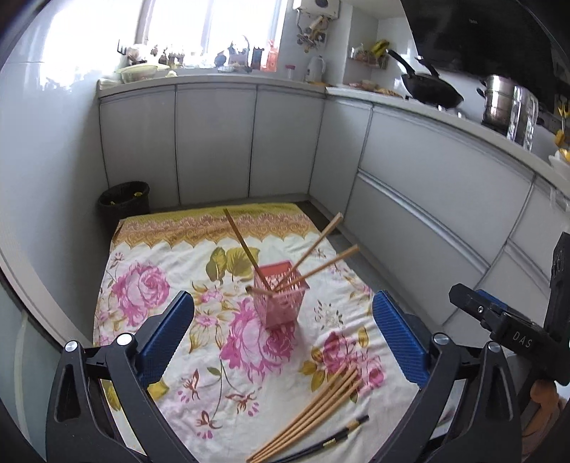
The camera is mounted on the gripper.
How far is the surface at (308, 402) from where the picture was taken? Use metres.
0.269
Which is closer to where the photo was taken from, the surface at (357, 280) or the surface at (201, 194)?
surface at (357, 280)
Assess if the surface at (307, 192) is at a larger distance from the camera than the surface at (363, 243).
Yes.
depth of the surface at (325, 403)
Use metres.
0.267
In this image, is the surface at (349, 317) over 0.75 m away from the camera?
No.
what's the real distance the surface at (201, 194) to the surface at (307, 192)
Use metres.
0.678
